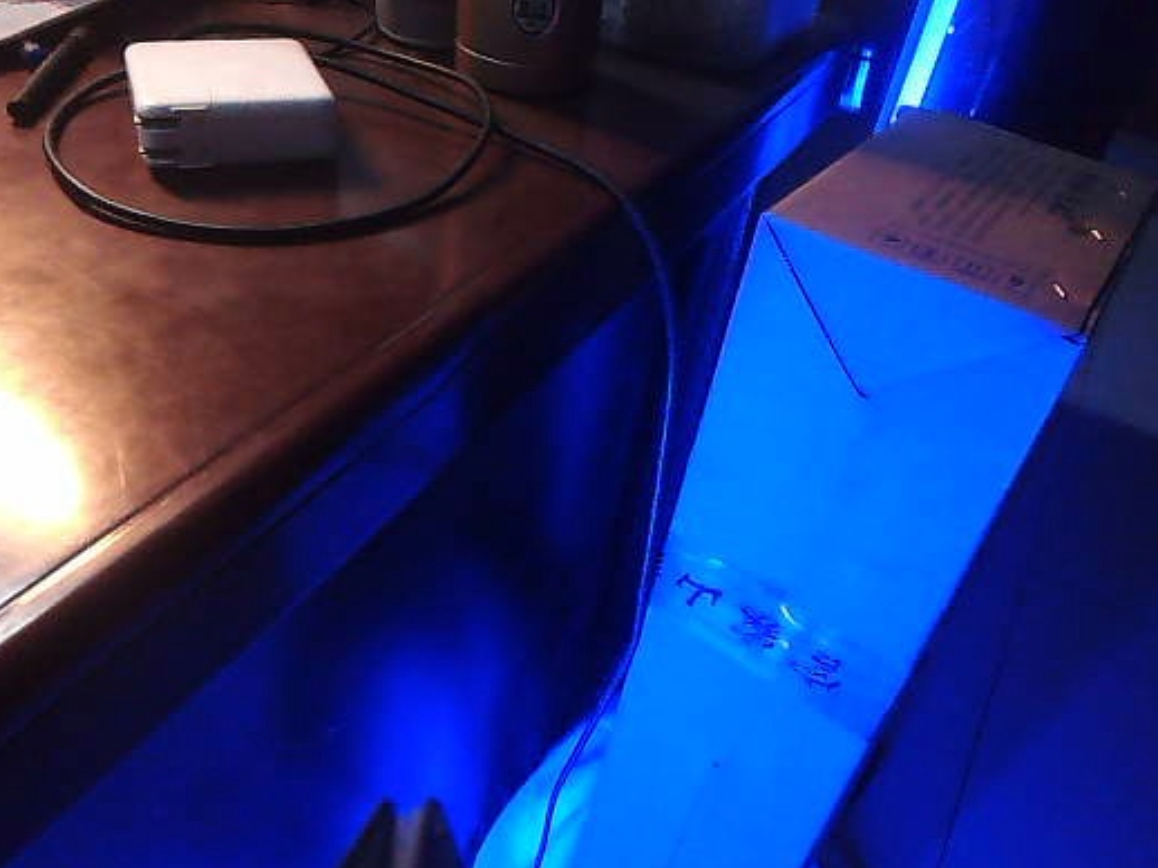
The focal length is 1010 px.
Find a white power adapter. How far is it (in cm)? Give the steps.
Location: (213, 101)
Endpoints: (133, 105), (335, 100)
Span in the image = √((335 - 133)² + (105 - 100)²) = 202 px
True span ≈ 7.8 cm
Distance from the camera = focal length · true span / span in the image = 1010 · 7.8 / 202 = 39.0 cm
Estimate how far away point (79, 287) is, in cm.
34.1
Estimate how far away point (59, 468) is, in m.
0.272
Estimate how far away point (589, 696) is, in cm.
99.2
